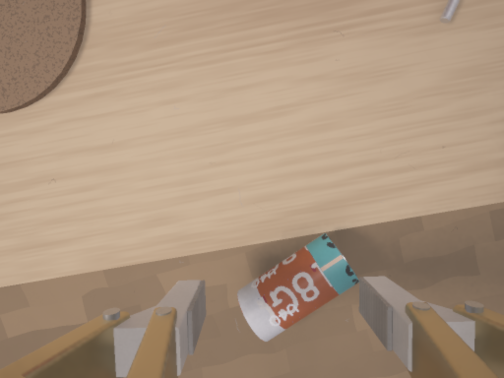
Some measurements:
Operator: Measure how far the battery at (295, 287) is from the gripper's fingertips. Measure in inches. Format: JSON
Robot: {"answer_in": 0.5}
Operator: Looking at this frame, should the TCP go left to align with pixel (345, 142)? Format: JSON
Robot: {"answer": false}
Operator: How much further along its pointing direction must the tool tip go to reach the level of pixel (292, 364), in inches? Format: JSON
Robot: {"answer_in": 1.4}
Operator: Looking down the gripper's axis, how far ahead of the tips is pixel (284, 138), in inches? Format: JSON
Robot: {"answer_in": 1.4}
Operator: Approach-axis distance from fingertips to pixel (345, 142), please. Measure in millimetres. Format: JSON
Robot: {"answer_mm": 34}
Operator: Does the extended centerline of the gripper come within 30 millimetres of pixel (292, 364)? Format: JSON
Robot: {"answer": false}
